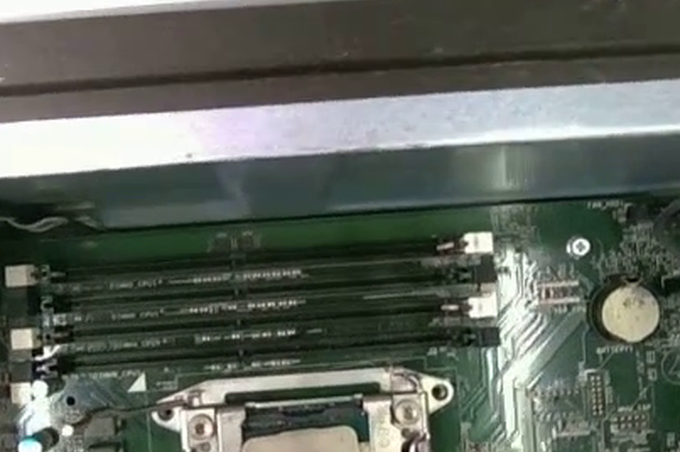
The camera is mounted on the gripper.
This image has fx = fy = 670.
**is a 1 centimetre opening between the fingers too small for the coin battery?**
yes

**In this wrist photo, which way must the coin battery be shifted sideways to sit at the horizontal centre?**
left

